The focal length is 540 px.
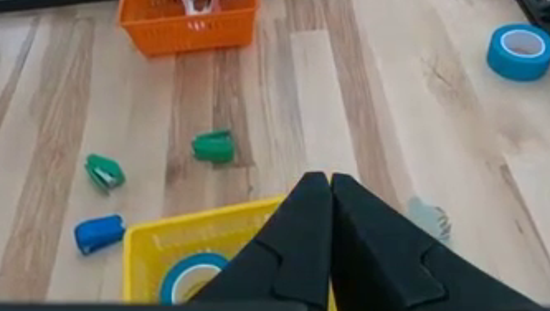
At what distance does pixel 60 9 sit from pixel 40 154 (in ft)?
0.799

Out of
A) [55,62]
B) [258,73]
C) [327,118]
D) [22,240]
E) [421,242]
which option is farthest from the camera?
[55,62]

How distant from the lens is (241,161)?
501mm

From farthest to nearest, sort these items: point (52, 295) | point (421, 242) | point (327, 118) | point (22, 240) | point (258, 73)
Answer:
point (258, 73) > point (327, 118) > point (22, 240) > point (52, 295) > point (421, 242)

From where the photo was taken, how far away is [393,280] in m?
0.066

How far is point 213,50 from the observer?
0.600m

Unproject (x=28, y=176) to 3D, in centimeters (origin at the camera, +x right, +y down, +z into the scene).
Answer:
(-23.2, 1.9, 51.0)

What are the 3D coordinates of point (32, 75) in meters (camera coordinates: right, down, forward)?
(-0.274, -0.091, 0.600)

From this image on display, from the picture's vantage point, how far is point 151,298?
40.1cm

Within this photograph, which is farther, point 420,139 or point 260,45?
point 260,45

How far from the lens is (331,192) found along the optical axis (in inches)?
3.77

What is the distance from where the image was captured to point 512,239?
431 millimetres

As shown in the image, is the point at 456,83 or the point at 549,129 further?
the point at 456,83

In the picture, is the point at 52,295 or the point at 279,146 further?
the point at 279,146

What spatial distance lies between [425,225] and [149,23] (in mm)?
346

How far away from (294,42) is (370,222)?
533 millimetres

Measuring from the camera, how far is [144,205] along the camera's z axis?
0.480 meters

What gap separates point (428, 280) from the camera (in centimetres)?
6.6

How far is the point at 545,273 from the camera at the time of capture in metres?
0.412

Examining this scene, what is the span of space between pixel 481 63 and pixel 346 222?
0.520 meters

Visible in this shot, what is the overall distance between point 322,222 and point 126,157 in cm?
45.8

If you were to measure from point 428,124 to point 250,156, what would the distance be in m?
0.172

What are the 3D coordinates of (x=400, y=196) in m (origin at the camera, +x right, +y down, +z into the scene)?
(0.108, 0.034, 0.464)
